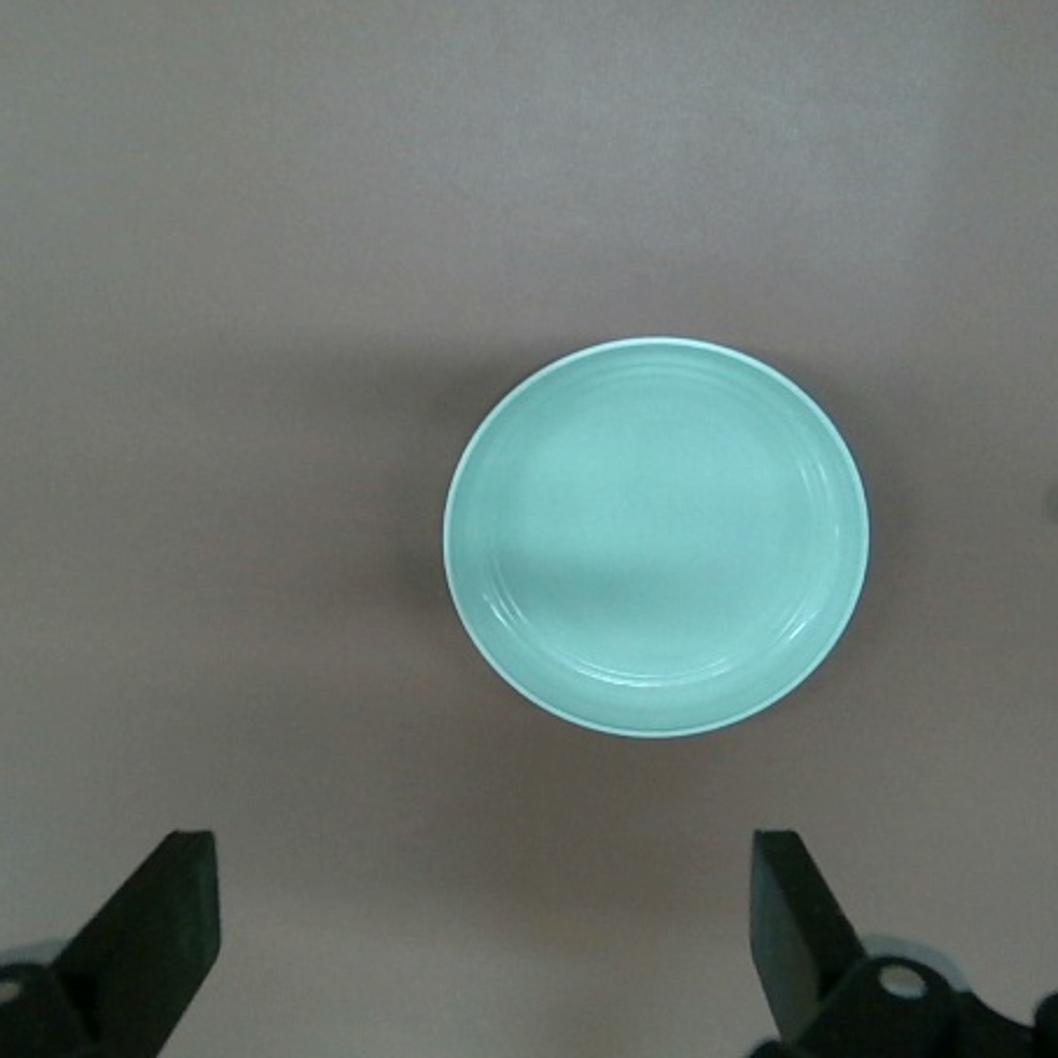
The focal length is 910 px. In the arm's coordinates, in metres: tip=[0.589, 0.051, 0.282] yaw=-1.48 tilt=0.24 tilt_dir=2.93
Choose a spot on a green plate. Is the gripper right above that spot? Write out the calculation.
Green plate: at (659, 519)
Where the gripper would land: (565, 450)
Offset right in the picture ≈ 0.046 m
Offset up in the picture ≈ -0.034 m
Picture right, in the arm's axes = (cos(yaw), sin(yaw)) = (cos(-1.48), sin(-1.48)) = (0.091, -0.996)
Picture up, in the arm's axes = (-sin(yaw), cos(yaw)) = (0.996, 0.091)
Move = offset right × picture right + offset up × picture up = 0.046 × (0.091, -0.996) + (-0.034) × (0.996, 0.091) = (-0.030, -0.049) m
New position = tip + move = (0.589, 0.051) + (-0.030, -0.049) = (0.559, 0.002) m
Length of the move = √((-0.030)² + (-0.049)²) = 0.057 m
Lined up (within 0.02 m)? 0.057 ≥ 0.02, so no
